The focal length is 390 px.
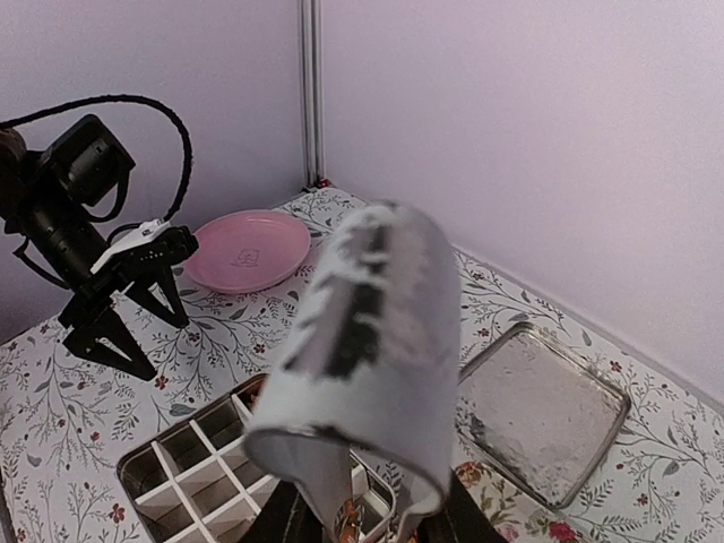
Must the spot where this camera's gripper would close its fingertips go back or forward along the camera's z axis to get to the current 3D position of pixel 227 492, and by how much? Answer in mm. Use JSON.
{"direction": "forward", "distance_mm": 181}

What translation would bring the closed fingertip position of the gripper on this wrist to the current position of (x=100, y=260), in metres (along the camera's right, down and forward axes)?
(-0.229, -0.059, 0.187)

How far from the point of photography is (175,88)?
0.516 m

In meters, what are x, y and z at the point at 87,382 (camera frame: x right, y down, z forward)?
(-0.340, 0.140, 0.378)

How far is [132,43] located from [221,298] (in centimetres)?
40.4

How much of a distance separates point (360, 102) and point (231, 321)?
42.6 cm

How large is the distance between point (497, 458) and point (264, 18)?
726 mm

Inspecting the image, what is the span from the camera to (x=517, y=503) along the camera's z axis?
0.285 m

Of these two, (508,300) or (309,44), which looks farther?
(309,44)

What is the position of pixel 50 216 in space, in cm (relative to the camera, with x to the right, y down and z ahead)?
(-27.5, -4.6, 25.9)

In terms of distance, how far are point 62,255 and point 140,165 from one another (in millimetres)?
321

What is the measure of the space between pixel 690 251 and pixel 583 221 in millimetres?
149

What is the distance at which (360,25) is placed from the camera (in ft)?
1.812

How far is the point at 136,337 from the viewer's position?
17.42 inches

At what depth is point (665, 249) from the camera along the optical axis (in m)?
0.367

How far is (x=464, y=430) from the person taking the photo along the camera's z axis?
0.358m

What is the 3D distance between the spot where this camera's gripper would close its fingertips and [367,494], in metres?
0.235

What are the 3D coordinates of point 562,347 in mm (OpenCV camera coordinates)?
(251, 99, 434)

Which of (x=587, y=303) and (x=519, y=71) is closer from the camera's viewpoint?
(x=519, y=71)

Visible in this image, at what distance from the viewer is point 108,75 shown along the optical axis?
0.425 m

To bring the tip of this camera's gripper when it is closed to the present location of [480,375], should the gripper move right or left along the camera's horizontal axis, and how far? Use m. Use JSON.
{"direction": "right", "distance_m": 0.131}

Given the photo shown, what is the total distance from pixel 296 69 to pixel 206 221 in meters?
0.335

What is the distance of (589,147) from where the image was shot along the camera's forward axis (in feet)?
1.293

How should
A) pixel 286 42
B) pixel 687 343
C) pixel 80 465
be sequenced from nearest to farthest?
pixel 80 465, pixel 687 343, pixel 286 42

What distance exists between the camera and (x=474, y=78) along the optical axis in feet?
1.523

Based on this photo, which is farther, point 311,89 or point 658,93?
point 311,89

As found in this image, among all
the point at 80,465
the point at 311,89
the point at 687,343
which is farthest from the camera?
the point at 311,89
